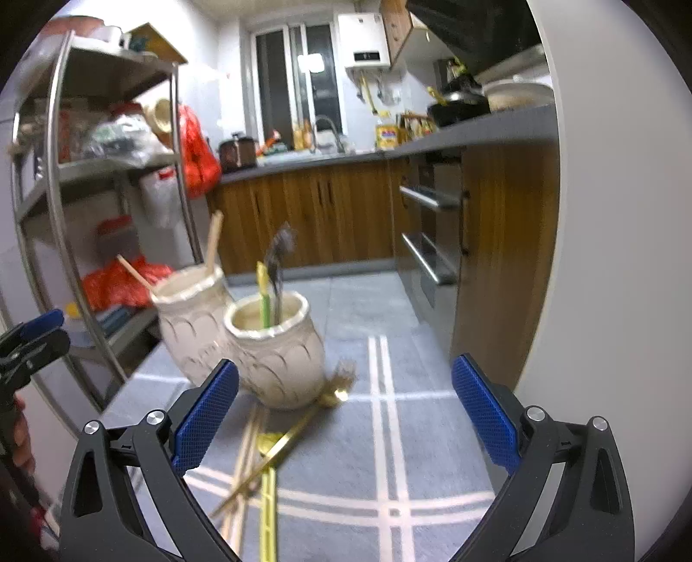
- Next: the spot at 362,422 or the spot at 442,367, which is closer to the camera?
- The spot at 362,422.
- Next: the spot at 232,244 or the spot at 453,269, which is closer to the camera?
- The spot at 453,269.
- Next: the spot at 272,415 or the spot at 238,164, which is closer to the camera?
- The spot at 272,415.
